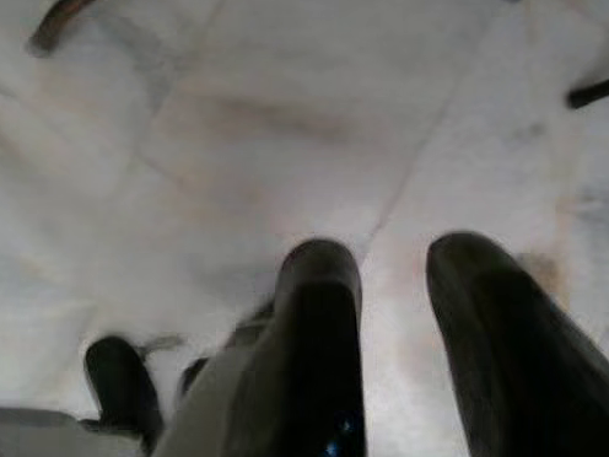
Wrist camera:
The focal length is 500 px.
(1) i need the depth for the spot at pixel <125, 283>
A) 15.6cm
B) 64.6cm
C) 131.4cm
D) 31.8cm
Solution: B) 64.6cm
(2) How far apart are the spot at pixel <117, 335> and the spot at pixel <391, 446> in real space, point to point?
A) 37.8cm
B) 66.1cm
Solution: A) 37.8cm
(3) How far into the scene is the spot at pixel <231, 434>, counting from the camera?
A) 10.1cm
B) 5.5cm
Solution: A) 10.1cm
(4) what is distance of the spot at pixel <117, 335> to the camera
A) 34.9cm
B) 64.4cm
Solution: B) 64.4cm
